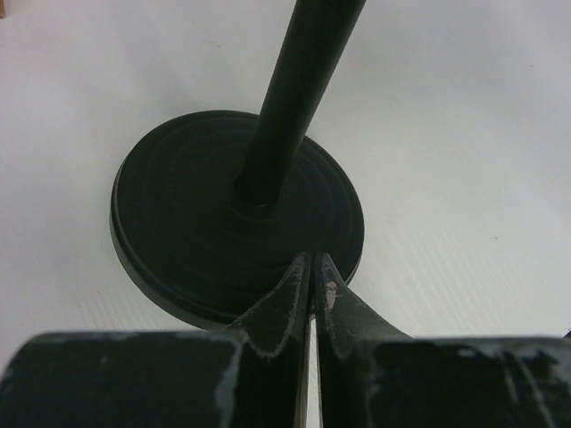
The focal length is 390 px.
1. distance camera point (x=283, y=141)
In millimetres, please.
About 136 mm from the camera.
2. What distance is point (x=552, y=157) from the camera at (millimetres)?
Estimated at 254 mm.
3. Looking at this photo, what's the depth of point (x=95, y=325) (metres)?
Roughly 0.181 m from the viewpoint.
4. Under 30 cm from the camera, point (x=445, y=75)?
yes
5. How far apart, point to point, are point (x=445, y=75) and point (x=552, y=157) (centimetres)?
approx 9.6 cm
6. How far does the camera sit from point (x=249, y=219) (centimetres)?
Approximately 16.7 cm.
